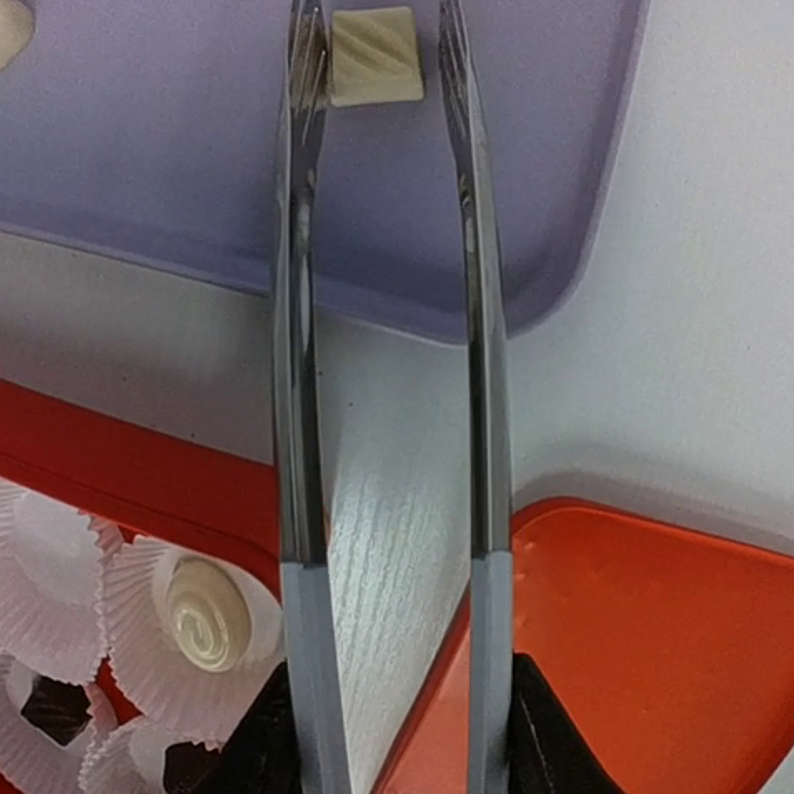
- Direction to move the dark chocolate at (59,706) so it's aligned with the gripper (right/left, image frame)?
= right
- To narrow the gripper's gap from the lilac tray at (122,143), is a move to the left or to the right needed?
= left
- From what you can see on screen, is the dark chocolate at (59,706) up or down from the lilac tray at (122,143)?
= down
